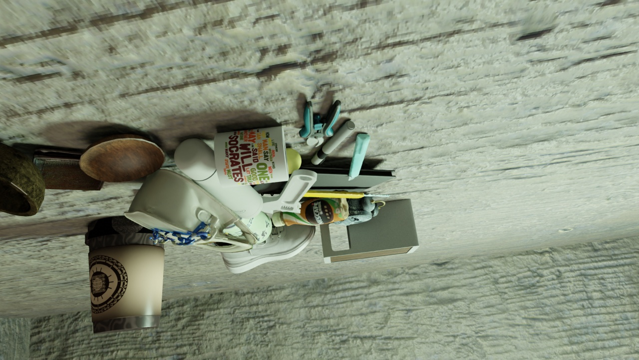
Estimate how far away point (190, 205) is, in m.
0.683
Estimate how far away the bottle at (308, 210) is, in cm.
99.6
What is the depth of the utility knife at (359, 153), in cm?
73.0
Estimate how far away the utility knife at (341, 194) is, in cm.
86.9
